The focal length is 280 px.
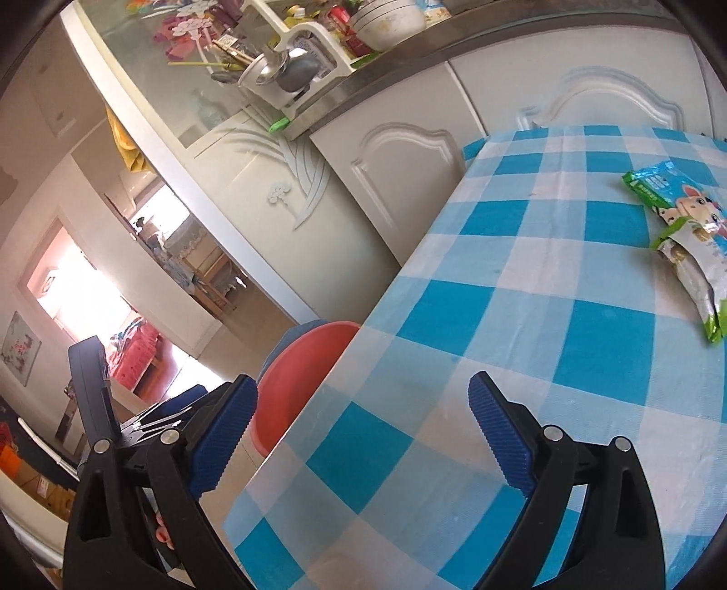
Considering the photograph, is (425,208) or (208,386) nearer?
(425,208)

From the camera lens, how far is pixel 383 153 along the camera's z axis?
1.726 ft

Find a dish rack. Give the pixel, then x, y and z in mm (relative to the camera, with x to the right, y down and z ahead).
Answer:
[291,76], at (-146, -439, 405)

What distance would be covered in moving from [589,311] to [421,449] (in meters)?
0.125

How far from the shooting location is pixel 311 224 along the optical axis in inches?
28.86

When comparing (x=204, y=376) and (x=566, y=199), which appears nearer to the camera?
(x=566, y=199)

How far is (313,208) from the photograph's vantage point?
2.390ft

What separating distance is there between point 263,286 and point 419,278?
1.633 ft

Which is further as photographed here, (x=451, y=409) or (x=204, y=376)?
(x=204, y=376)

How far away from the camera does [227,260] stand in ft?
7.846

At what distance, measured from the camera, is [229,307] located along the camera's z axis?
8.173 feet

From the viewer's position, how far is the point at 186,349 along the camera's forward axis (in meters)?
2.181

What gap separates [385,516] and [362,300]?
0.776m

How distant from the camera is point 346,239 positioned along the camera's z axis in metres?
0.812

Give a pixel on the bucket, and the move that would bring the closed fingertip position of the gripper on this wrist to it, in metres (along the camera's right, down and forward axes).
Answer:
(295, 385), offset (-0.116, 0.102, 0.302)

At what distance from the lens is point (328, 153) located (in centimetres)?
60.9

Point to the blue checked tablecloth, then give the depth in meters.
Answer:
[521,291], 0.163 meters

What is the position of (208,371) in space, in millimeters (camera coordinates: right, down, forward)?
(-1234, 559, 1897)

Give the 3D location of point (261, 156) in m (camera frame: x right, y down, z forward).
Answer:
(-0.265, -0.368, 0.613)

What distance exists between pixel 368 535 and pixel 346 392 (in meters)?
0.102
